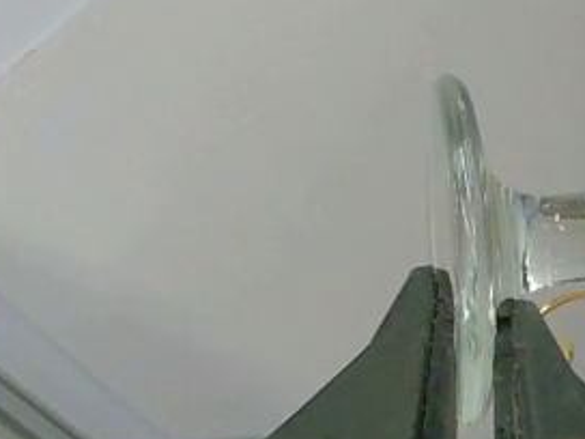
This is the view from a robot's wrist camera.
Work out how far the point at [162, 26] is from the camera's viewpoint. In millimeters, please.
Estimated at 721 millimeters.
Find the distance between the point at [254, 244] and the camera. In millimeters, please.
That's 771 millimeters.
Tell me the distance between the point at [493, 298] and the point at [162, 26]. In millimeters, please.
It's about 620 millimeters.
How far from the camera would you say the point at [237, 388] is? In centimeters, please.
The depth is 80.8 centimeters.
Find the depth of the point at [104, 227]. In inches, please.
Depth: 30.1 inches.
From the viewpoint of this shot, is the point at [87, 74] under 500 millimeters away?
no
